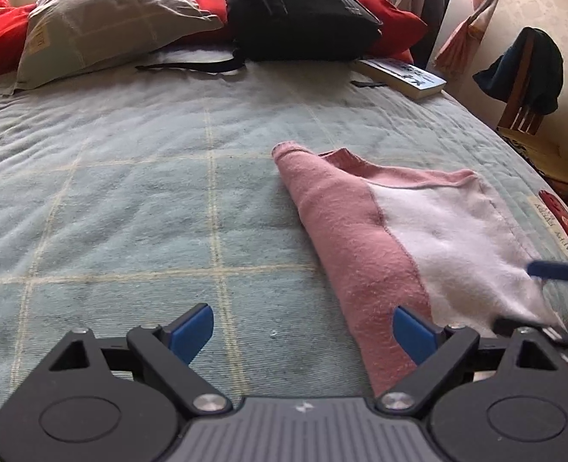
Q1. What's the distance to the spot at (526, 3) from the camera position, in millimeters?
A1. 1043 millimeters

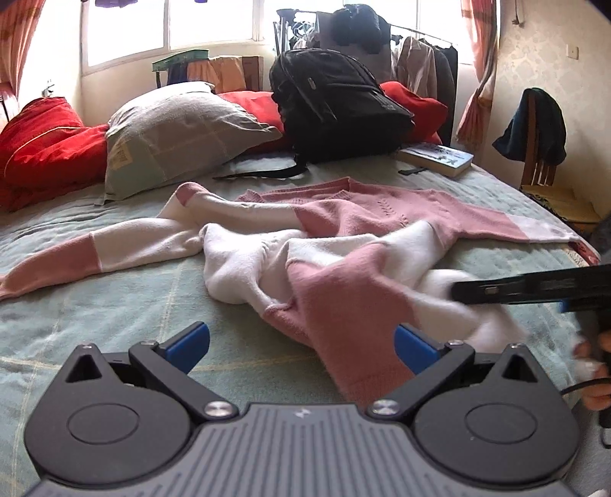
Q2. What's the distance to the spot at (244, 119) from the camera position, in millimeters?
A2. 650 millimeters

